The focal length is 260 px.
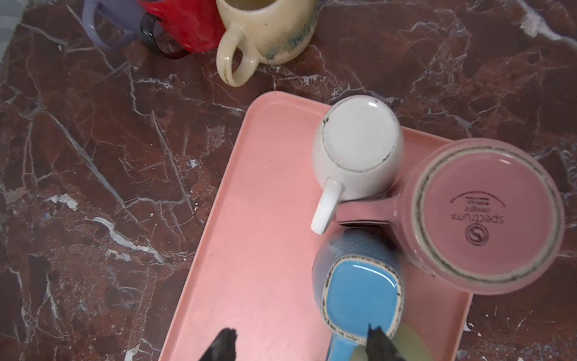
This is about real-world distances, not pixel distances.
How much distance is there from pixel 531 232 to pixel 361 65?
8.87 inches

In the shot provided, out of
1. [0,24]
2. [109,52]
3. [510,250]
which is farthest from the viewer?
[0,24]

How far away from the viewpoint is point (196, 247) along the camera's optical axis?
309 mm

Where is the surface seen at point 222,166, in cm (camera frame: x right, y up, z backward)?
(-7.8, 1.5, -31.8)

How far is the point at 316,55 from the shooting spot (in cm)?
31.4

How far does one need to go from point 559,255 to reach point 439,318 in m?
0.12

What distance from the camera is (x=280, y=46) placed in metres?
0.27

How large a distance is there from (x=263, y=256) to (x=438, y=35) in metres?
0.30

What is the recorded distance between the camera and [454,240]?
149 mm

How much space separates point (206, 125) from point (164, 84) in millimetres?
84

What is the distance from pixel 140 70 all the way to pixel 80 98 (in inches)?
3.84

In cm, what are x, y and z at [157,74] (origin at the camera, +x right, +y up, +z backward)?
(-17.3, 13.1, -35.9)

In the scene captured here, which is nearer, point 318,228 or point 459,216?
point 459,216

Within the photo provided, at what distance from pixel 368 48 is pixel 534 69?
0.17 meters

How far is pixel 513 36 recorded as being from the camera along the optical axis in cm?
26.9

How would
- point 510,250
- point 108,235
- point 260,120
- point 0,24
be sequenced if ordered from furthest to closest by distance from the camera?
point 0,24 > point 108,235 > point 260,120 > point 510,250

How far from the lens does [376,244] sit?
192 millimetres

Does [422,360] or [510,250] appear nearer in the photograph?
[510,250]

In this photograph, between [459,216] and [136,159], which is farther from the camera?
[136,159]

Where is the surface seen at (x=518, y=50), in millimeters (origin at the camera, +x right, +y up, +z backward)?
(236, 125, -266)

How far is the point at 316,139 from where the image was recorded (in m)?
0.20

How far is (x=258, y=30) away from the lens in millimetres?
248

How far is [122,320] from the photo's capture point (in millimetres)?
315
